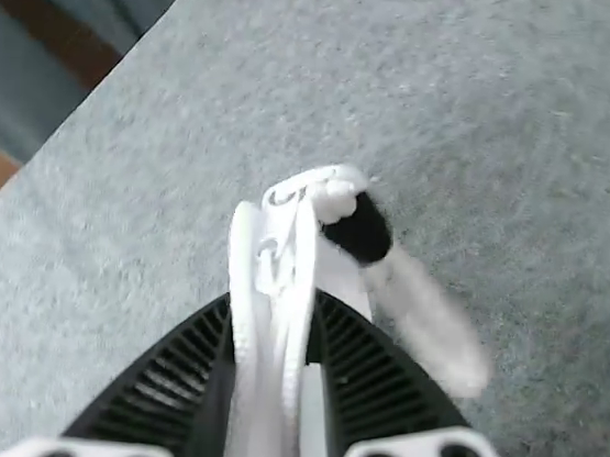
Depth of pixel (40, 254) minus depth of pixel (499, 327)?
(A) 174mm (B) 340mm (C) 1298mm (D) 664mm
(A) 174mm
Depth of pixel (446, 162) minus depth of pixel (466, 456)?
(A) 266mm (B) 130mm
(A) 266mm
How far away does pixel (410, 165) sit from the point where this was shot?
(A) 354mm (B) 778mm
(A) 354mm
